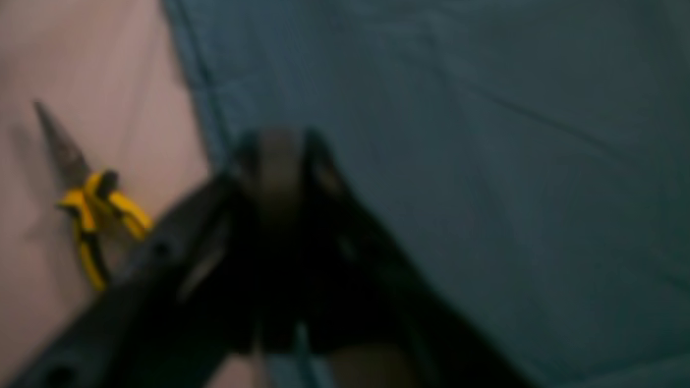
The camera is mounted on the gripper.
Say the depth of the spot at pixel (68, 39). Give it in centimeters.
38.0

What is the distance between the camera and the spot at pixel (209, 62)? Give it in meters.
0.374

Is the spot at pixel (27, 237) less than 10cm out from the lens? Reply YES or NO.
NO.

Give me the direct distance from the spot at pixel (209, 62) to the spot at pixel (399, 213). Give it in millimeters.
170

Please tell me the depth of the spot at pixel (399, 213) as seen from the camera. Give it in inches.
14.0

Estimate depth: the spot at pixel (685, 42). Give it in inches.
14.4

